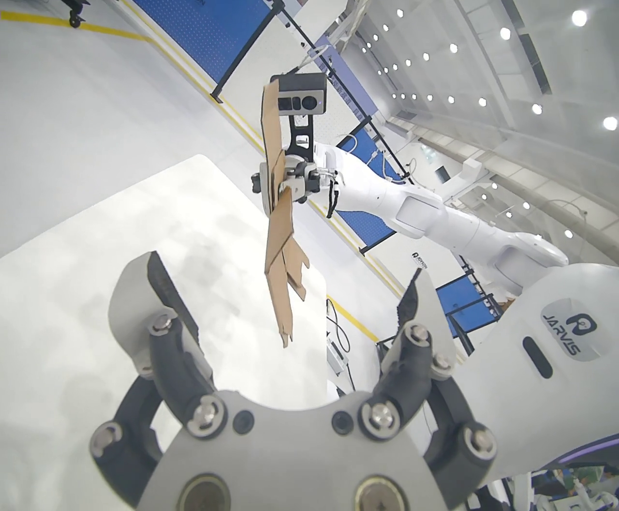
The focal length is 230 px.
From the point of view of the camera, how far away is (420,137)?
5547mm

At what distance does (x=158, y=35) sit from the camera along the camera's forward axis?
2362 millimetres

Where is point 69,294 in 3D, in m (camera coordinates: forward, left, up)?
(0.267, 0.277, -0.043)

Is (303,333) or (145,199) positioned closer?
(145,199)

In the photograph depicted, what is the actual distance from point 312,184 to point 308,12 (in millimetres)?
4889

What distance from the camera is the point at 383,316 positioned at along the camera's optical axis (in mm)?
2860

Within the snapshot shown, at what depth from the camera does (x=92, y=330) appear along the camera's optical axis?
267mm

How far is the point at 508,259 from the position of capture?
20.15 inches

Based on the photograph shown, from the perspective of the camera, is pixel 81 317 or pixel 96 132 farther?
pixel 96 132

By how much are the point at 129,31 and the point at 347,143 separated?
250.9cm

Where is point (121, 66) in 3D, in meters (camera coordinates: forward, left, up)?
(1.630, 1.341, 1.484)

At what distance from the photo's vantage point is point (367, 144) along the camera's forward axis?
274.9 centimetres

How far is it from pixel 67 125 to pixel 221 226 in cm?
123.0

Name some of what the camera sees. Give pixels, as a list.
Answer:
- carton (278,232)

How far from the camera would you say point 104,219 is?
0.349 meters

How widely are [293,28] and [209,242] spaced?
2.953 metres

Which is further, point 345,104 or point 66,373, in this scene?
point 345,104

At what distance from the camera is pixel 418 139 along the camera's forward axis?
5.601 meters
